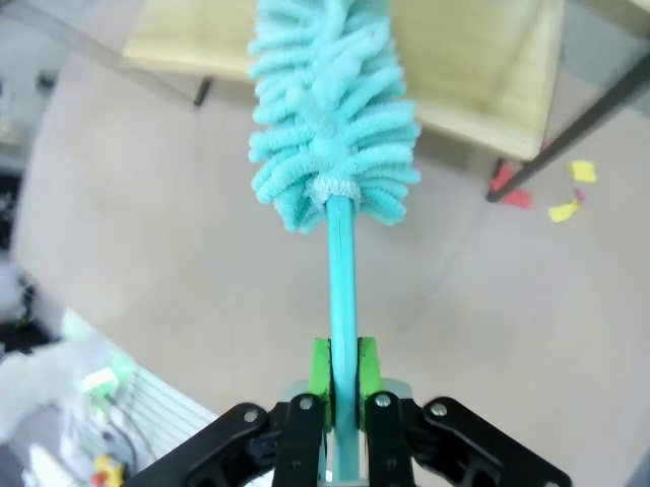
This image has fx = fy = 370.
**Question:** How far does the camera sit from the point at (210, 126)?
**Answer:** 19.3 inches.

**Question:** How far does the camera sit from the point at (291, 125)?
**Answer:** 5.5 inches.

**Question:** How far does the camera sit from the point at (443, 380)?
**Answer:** 15.1 inches.

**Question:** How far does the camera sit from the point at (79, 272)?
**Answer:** 24.1 inches.

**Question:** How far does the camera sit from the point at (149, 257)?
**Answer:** 21.1 inches.

